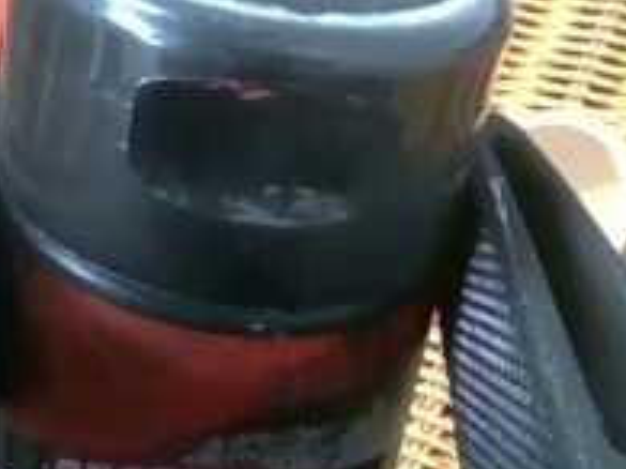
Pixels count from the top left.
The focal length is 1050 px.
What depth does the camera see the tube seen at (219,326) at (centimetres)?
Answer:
9.5 cm
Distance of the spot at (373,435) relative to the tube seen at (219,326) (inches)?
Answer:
1.0 in
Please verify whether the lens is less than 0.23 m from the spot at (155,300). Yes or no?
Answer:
Yes
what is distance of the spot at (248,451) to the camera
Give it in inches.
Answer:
4.1 in
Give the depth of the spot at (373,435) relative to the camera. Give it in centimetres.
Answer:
11.2 cm
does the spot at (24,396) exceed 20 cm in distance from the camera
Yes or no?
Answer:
No
